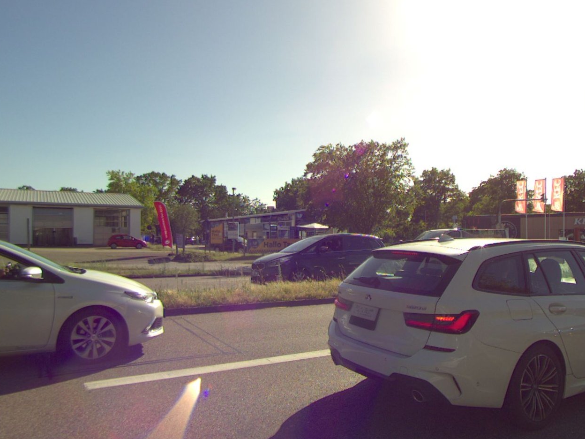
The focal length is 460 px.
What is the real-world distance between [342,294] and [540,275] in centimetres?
171

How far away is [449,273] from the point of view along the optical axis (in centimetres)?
347

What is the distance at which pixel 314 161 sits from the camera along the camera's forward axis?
31.2 meters

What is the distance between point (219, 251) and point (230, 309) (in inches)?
1011

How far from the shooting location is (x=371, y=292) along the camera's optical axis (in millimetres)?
3727

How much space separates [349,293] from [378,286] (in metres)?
0.36

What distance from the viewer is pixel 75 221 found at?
172ft

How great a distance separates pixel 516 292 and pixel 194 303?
6.35 meters

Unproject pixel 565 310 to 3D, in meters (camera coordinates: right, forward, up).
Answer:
(2.27, 3.76, -0.72)

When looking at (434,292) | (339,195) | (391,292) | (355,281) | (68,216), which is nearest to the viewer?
(434,292)

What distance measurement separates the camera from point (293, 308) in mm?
8803

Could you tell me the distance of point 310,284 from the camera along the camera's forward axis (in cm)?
1045

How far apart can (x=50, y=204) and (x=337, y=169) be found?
35.5 metres

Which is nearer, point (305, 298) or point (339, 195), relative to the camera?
point (305, 298)

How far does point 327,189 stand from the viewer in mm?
31088

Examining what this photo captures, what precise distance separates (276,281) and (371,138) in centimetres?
2477

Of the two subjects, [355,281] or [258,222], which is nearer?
[355,281]

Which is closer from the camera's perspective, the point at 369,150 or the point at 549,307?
the point at 549,307

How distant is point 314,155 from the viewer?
33596 mm

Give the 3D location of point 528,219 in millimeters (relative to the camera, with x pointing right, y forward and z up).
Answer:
(38480, 74256, 51)

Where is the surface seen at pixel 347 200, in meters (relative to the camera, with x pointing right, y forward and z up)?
(3.64, 30.32, 1.21)

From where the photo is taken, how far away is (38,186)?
59408 mm

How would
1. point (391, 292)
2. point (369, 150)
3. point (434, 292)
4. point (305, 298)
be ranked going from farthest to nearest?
point (369, 150) → point (305, 298) → point (391, 292) → point (434, 292)
